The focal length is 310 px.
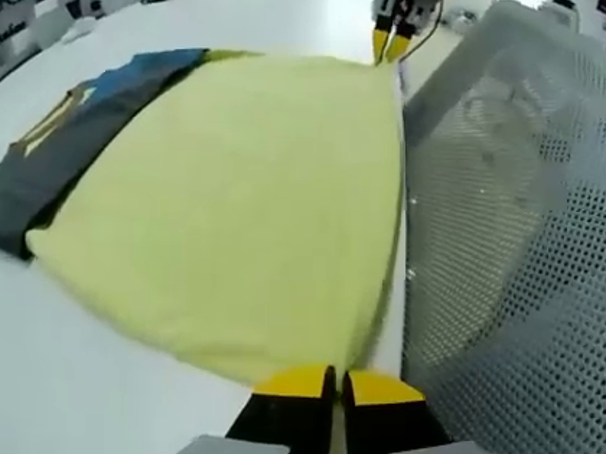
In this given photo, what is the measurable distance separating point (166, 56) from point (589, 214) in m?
0.462

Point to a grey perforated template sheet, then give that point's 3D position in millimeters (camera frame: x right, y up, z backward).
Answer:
(596, 234), at (119, -2, -82)

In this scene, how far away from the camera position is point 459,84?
224mm

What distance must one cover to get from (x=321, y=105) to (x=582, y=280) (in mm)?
246

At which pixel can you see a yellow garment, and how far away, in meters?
[243,205], 0.185 meters

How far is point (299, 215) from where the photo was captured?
0.182m

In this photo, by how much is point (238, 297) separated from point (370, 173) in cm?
12.3

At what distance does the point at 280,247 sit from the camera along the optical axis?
0.546 feet

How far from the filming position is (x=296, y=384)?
0.093 metres

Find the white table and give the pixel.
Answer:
[33,392]

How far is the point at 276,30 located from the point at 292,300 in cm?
47.6

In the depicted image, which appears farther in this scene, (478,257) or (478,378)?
(478,257)

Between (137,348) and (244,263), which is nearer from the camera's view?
(137,348)

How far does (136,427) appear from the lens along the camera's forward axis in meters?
0.101

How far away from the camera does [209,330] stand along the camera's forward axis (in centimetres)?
13.5

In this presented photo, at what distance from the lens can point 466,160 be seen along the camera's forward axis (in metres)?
0.183

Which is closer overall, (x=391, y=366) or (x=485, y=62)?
(x=391, y=366)

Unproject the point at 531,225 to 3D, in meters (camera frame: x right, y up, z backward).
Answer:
(0.111, 0.001, -0.119)

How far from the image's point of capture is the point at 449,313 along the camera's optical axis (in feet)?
0.448

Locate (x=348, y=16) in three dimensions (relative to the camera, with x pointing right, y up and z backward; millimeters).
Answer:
(86, 471, -563)
